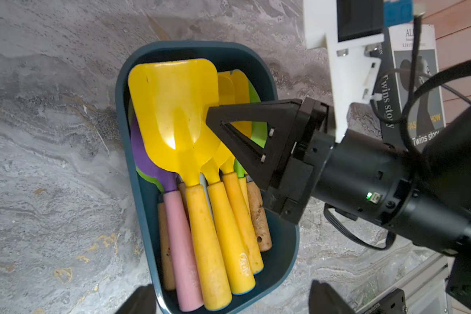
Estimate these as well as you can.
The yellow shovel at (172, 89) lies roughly 15.0 cm from the fingertips.
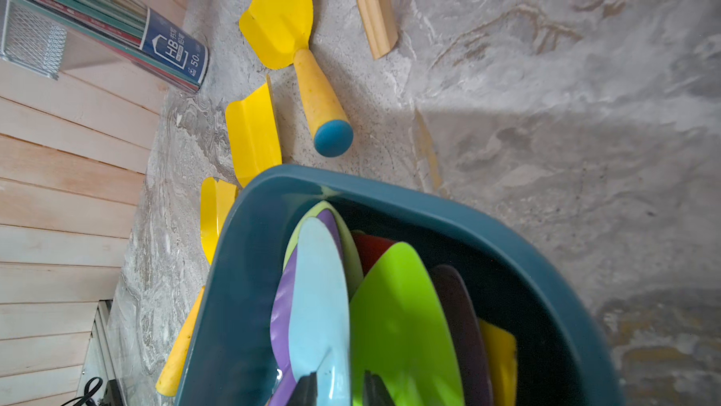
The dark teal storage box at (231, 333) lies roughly 10.0 cm from the fingertips.
